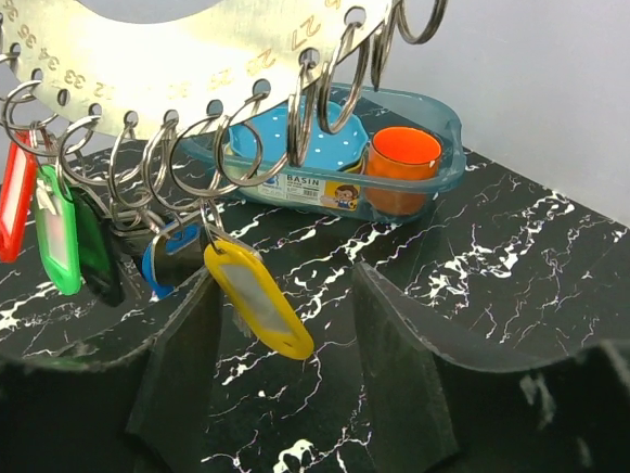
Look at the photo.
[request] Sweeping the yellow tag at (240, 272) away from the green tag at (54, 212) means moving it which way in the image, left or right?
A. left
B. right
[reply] B
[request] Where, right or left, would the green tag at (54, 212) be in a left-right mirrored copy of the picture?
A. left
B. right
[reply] B
